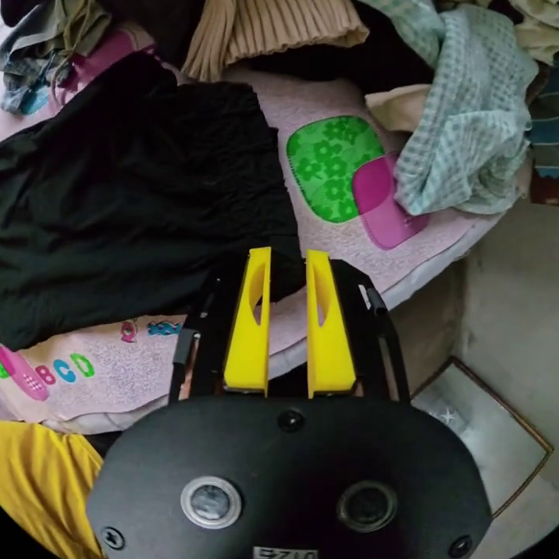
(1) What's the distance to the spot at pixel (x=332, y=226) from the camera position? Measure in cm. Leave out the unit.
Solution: 22.6
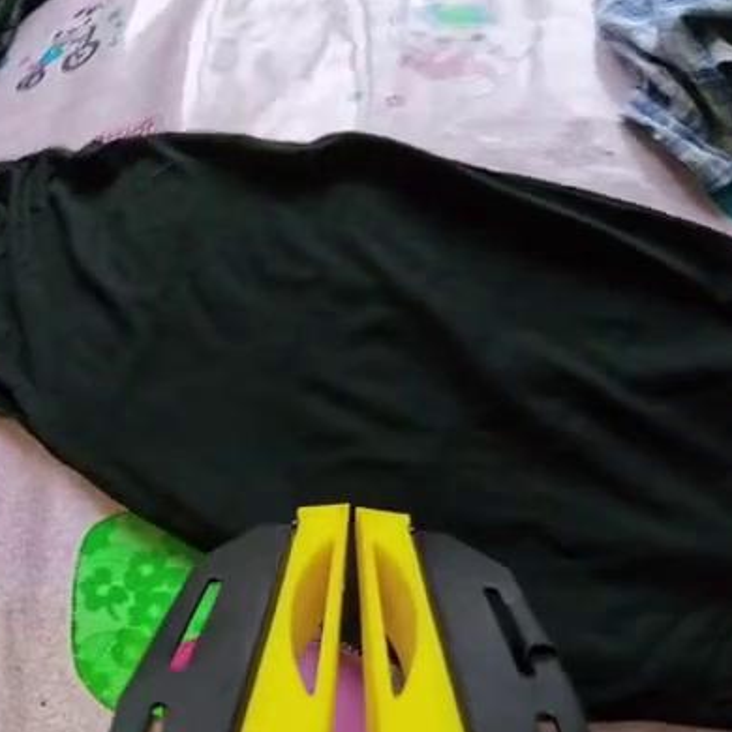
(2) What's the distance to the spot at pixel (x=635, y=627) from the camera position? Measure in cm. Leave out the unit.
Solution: 18.8
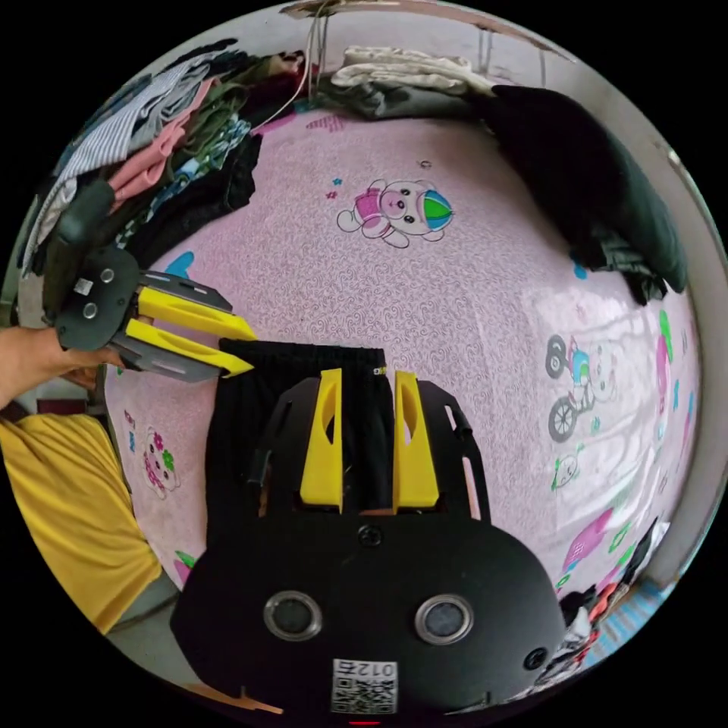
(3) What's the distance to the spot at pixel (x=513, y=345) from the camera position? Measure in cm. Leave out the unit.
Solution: 17.7
